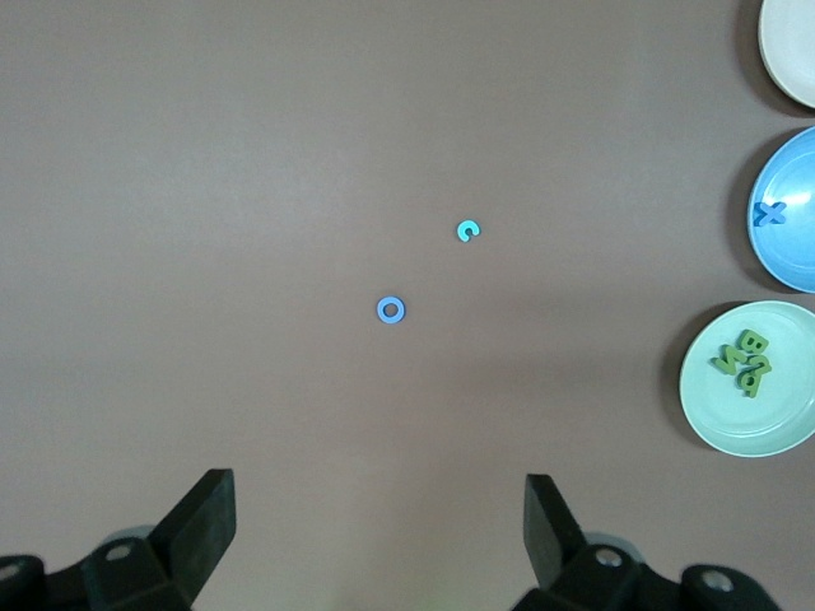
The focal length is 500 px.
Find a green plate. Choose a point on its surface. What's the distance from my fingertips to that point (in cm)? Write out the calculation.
Where the fingertips would meet: at (380, 497), depth ≈ 16.4 cm
Green plate: at (768, 423), depth ≈ 62.7 cm
Forward = object depth - fingertip depth = 62.7 - 16.4 = 46.3 cm
Right of the fingertips ≈ 46.8 cm
Down from the fingertips ≈ 8.2 cm
Distance = √(forward² + right² + down²) = √(46.3² + 46.8² + 8.2²) = 66.3 cm
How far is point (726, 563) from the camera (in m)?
0.661
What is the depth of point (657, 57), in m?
0.565
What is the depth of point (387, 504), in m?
0.646
